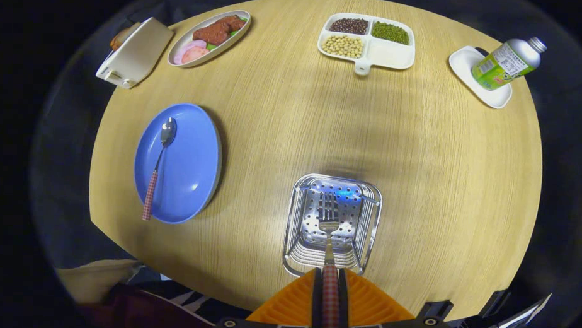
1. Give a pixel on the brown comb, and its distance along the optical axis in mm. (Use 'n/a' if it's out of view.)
n/a
2. the point at (195, 92) further from lens than the point at (282, 150)
Write 1 for yes and 0 for no.
1
3. round wooden table visible? Write 1 for yes and 0 for no.
1
4. Using depth, how far is the point at (298, 108) from the point at (382, 58)?
Roughly 155 mm
5. Point to the spoon, then give the depth in mm. (Use 'n/a' if it's out of view.)
(156, 164), 321 mm
